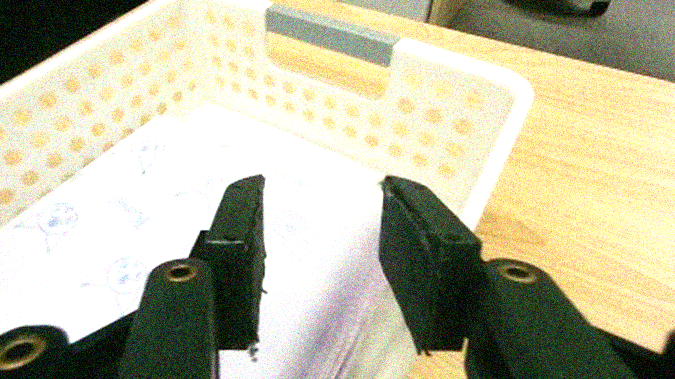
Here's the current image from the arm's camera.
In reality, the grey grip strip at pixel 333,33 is 16 mm wide.
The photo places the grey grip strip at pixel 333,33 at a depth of 202 mm.
